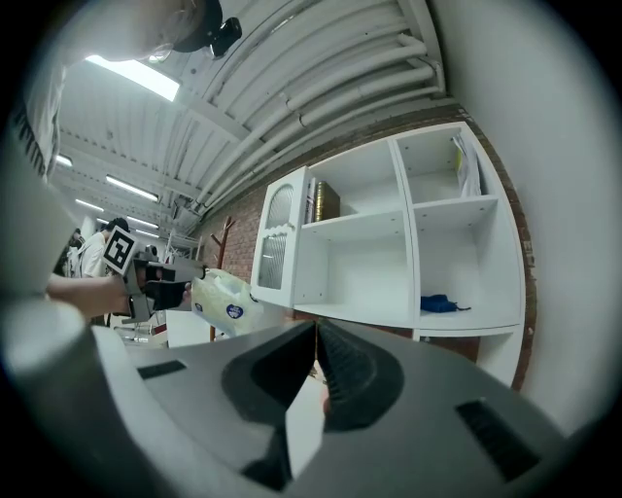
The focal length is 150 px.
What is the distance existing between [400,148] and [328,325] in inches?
26.33

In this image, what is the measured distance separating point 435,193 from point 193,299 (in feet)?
2.934

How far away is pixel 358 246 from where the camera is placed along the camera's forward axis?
0.690m

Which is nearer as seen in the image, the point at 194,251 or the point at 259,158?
the point at 259,158

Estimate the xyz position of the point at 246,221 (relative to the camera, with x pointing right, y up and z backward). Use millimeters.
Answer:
(-824, 326, -1641)

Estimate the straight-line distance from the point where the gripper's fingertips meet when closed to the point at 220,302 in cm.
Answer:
18.7

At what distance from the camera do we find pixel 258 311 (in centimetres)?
24.5

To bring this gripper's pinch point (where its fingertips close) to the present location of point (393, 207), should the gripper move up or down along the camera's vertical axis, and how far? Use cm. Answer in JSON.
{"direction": "up", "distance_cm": 17.5}

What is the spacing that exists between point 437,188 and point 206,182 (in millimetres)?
3474

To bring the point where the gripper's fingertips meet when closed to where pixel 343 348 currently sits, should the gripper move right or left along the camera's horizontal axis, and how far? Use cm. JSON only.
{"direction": "right", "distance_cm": 2.4}

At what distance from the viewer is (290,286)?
536 mm

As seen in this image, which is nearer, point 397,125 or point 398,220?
point 398,220

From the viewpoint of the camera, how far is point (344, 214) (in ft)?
2.537

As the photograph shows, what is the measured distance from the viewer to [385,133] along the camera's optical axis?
83.2 cm

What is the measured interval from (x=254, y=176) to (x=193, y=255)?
2.776m

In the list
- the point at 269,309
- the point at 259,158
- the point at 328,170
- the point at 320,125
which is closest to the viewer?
the point at 328,170

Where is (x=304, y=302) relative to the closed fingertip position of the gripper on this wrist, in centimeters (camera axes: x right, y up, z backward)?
(-3.7, -16.8, -47.8)

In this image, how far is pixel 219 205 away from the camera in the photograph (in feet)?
8.640

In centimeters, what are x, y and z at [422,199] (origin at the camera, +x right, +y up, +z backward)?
(48.1, 21.9, -55.7)

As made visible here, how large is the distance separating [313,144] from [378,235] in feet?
3.877

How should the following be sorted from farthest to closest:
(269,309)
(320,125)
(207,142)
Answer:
(207,142) → (320,125) → (269,309)

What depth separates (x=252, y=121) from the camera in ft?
4.164

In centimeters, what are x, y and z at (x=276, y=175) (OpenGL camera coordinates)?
(-43.3, 81.4, -150.5)

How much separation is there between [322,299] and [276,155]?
1.407 metres

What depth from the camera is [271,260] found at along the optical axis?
0.655 m

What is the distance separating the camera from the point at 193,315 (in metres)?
1.522

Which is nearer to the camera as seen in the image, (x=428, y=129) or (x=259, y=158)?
(x=428, y=129)
